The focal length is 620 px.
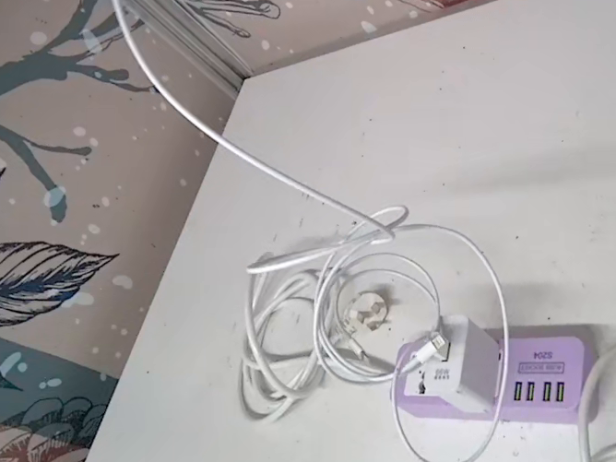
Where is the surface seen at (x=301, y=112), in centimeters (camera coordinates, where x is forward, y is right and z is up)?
(83.7, 0.0, 14.6)

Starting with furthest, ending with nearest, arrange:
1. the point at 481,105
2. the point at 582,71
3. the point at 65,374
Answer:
the point at 65,374 > the point at 481,105 > the point at 582,71

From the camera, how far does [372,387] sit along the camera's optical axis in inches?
21.39

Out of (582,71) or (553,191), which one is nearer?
(553,191)

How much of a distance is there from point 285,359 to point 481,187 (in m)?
0.253

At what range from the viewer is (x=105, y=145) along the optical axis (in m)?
0.915

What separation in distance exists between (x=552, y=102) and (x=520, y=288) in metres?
0.176

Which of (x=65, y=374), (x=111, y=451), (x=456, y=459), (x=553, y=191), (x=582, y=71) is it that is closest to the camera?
(x=456, y=459)

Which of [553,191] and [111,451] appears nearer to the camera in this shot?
[553,191]

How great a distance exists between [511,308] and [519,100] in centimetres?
20.5

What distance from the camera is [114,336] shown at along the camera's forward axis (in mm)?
903

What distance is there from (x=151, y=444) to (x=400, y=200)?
372 mm

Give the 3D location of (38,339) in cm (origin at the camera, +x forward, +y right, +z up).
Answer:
(84.3, -31.5, -12.5)

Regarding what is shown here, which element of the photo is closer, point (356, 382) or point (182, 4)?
point (356, 382)

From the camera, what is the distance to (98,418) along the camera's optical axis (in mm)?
883

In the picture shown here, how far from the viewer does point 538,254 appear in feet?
1.582

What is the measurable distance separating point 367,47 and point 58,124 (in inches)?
15.91

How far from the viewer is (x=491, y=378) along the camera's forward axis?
1.371 feet

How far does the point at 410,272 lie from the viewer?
57.1 centimetres

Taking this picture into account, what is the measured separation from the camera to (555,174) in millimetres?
506

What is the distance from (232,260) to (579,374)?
48.3cm

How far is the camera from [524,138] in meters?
0.550

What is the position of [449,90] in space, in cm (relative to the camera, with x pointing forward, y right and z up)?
(65.3, 15.6, 14.1)
